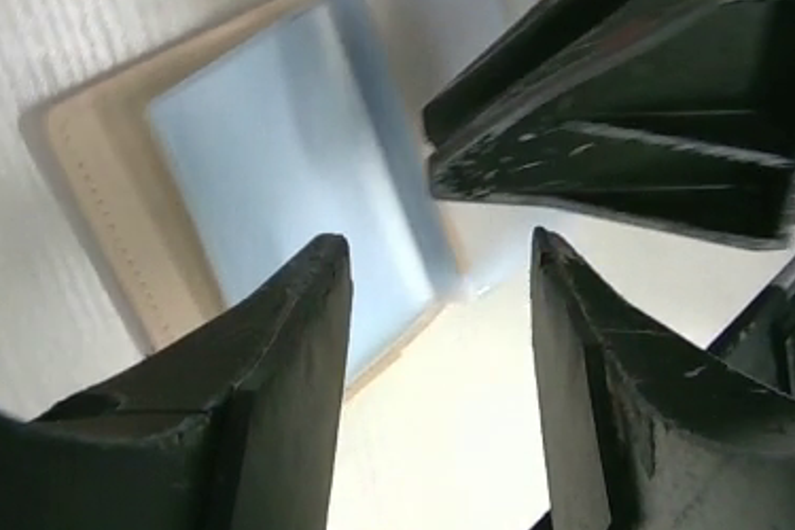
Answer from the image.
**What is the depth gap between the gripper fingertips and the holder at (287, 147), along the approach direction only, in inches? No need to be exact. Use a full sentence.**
The forward distance from the fingertips along the approach axis to the holder at (287, 147) is 2 in.

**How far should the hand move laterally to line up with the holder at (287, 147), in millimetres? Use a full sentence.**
The sideways correction needed to align the end effector with the holder at (287, 147) is 36 mm left.

